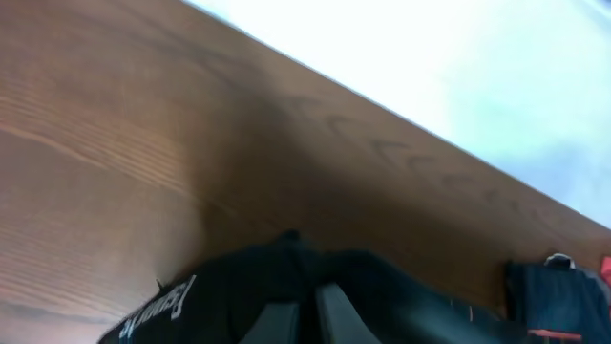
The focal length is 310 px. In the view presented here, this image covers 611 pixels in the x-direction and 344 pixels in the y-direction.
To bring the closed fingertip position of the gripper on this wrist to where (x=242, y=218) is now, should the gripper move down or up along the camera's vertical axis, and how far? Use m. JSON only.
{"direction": "down", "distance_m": 0.041}

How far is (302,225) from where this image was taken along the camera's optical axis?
543 mm

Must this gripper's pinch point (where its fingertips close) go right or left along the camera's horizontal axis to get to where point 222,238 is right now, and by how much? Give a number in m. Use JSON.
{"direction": "left", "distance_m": 0.132}

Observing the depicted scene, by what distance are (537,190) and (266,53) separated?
0.787m

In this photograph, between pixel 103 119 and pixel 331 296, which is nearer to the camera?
pixel 331 296

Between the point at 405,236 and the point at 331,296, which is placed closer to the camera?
the point at 331,296

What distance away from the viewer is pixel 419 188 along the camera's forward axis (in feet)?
2.201

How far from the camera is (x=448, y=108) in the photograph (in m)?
0.648

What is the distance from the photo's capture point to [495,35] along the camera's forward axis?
484 mm

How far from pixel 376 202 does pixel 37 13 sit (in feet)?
2.129

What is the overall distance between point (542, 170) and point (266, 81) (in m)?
0.688

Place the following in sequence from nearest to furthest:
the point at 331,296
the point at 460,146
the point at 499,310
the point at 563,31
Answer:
the point at 331,296, the point at 563,31, the point at 499,310, the point at 460,146

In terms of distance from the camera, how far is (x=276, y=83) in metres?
0.609

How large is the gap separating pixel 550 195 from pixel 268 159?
30.88 inches

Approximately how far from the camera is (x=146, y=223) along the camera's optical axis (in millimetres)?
451

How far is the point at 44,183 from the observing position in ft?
1.367

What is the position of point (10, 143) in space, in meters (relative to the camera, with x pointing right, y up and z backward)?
(-0.402, 0.039, -0.415)

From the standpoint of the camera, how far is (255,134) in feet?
1.835

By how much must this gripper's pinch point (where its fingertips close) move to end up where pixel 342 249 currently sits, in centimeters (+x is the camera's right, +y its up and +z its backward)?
(6.3, -10.5, -46.3)

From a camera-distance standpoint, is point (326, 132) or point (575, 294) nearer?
point (326, 132)

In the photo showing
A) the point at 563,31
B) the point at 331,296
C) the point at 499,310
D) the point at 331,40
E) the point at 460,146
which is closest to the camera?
the point at 331,296

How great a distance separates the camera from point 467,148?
0.752m

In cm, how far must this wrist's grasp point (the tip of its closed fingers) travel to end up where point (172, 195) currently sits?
43.4

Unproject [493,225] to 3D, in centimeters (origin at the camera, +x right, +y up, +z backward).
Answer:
(43.7, -12.3, -72.7)

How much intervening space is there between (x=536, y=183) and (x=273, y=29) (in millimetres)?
761

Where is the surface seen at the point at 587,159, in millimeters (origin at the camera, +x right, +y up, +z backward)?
(614, 30, -673)

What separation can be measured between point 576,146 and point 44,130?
0.966 metres
